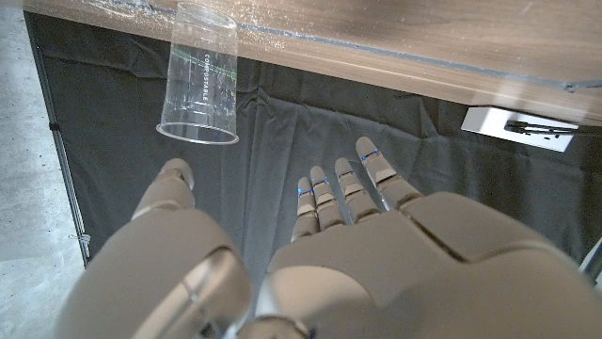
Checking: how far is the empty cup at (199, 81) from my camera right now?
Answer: 21.8 cm
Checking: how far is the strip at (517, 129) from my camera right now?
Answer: 35.1 cm
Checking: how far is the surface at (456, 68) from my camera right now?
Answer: 21.1 cm
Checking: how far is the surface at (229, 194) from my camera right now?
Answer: 62.2 cm
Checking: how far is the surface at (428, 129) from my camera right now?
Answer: 45.6 cm
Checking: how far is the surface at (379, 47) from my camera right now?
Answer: 20.2 cm
